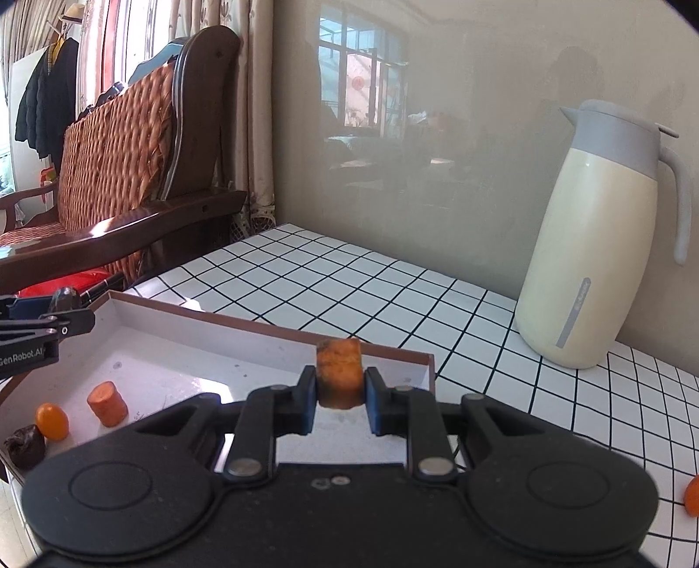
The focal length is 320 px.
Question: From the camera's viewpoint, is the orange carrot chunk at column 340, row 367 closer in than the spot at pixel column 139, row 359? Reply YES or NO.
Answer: YES

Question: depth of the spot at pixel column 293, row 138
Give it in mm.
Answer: Around 559 mm

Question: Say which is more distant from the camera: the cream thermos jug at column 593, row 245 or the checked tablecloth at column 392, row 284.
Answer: The checked tablecloth

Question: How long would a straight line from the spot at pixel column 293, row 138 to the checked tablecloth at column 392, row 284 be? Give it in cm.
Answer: Around 35.0 cm

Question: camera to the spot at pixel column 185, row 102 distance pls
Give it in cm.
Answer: Around 44.4 cm

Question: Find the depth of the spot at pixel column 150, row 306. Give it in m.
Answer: Around 0.282 m

